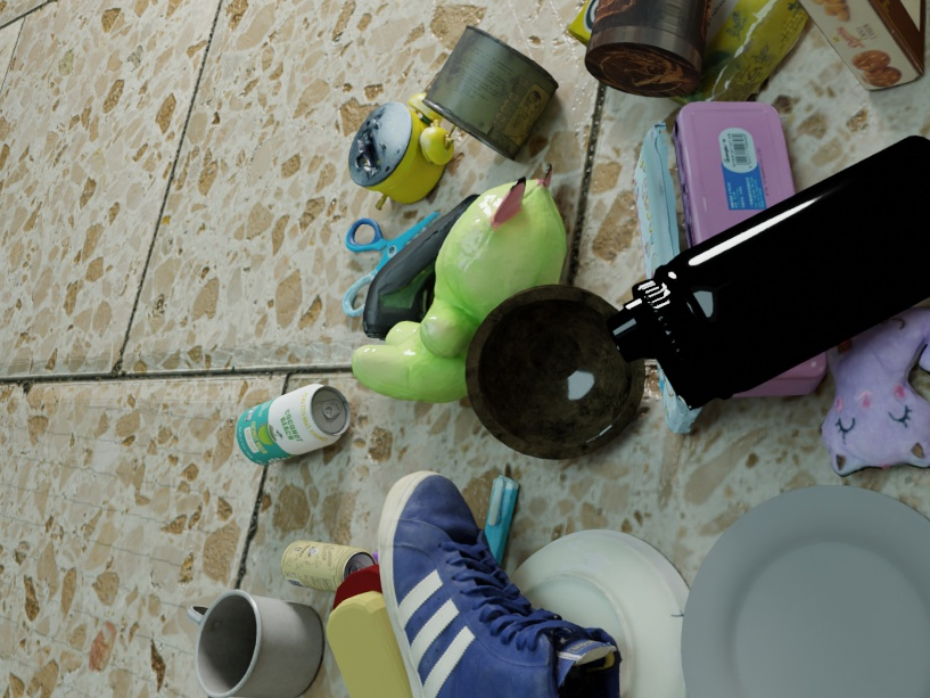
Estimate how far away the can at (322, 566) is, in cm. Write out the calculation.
Edge pixels: (284, 549), (375, 564)
Physical span across the line of sight: about 7.5 cm
Span in the image = sqrt((375 - 284)^2 + (564 - 549)^2) = 92 px
Focal length: about 1040 px
Distance = focal length * physical span / span in the image = 1040 * 7.5 / 92 = 84.8 cm
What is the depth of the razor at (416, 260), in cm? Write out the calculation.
Edge pixels: (478, 195), (367, 336)
Physical span across the line of sight: about 15.1 cm
Span in the image = sqrt((478 - 367)^2 + (336 - 195)^2) = 179 px
Distance = focal length * physical span / span in the image = 1040 * 15.1 / 179 = 87.7 cm
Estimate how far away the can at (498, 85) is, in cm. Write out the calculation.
Edge pixels: (445, 61), (537, 120)
Physical span across the line of sight: about 9.1 cm
Span in the image = sqrt((537 - 445)^2 + (120 - 61)^2) = 109 px
Distance = focal length * physical span / span in the image = 1040 * 9.1 / 109 = 86.8 cm
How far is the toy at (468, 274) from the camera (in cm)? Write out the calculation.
Edge pixels: (548, 173), (373, 390)
Physical span across the line of sight: about 21.0 cm
Span in the image = sqrt((548 - 373)^2 + (390 - 173)^2) = 279 px
Distance = focal length * physical span / span in the image = 1040 * 21.0 / 279 = 78.3 cm
